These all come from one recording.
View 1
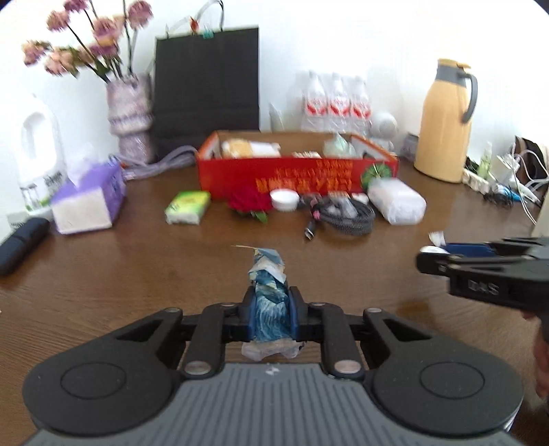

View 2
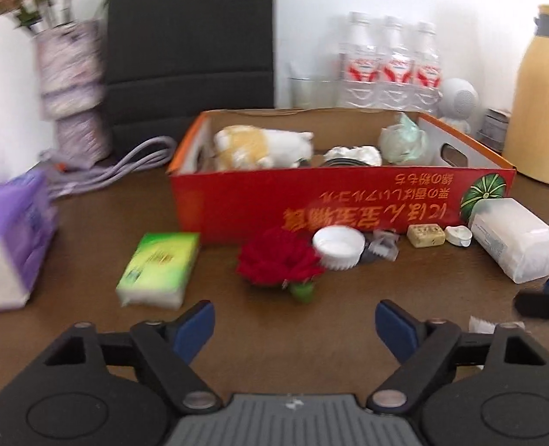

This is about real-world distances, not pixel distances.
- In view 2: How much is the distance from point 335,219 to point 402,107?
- 34.4cm
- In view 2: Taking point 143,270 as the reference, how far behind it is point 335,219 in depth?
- 4.9cm
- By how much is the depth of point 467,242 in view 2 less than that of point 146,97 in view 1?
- 24.8cm
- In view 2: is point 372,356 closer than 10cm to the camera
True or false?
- False
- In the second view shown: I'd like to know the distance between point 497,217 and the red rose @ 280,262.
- 19.8cm
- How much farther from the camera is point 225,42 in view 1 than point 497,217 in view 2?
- 20.9cm
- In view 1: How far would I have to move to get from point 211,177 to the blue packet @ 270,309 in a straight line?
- 29.1cm
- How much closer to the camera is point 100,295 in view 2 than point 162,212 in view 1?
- 14.0cm
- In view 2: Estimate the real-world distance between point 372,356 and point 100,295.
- 20.0cm
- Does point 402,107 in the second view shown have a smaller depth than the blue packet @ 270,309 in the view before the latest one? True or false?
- False
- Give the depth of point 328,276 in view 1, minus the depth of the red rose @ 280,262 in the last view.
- 3.4cm
